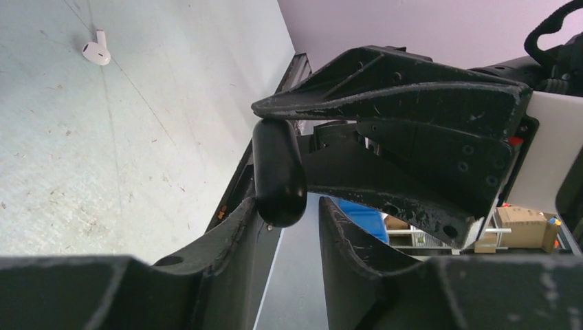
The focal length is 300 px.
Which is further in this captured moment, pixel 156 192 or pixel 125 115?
pixel 156 192

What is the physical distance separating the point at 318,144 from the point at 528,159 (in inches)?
13.29

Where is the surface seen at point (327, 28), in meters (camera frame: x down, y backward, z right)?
(-0.305, -0.655, 0.076)

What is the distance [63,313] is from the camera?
0.102ft

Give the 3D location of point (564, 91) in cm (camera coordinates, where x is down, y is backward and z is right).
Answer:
(-4.0, -15.9, 14.7)

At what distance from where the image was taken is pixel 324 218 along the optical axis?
118 millimetres

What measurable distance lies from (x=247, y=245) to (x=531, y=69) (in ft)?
0.68

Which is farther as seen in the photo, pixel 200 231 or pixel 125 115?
pixel 200 231

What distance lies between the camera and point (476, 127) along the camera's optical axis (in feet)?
0.41

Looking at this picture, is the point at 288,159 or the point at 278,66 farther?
the point at 278,66

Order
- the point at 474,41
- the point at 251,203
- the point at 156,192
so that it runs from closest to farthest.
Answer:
the point at 251,203
the point at 156,192
the point at 474,41

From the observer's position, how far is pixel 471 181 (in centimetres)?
14.9

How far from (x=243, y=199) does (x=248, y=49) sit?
23.8 centimetres

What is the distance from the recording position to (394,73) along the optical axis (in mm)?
160

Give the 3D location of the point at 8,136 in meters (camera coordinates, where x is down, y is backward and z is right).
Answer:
(-0.018, -0.180, -0.175)

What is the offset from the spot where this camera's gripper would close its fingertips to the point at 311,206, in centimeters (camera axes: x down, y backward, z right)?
(7.3, -50.6, 4.3)

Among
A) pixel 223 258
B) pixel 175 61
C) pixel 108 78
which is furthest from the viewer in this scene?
pixel 175 61

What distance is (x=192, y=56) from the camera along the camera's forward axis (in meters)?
0.34

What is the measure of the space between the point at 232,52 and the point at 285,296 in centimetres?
39.5

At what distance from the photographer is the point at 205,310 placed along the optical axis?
0.06 metres

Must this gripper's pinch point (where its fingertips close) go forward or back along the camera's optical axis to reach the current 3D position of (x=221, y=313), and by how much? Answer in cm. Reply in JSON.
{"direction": "back", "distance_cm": 7.4}

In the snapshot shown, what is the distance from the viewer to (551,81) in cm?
16.3

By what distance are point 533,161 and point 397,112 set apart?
0.211ft

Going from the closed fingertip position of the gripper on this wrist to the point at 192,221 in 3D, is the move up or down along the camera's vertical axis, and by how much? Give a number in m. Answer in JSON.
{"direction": "down", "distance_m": 0.043}

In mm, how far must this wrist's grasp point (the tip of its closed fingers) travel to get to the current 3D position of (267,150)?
28

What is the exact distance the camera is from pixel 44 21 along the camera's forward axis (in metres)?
0.20

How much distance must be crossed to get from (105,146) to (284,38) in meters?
0.47
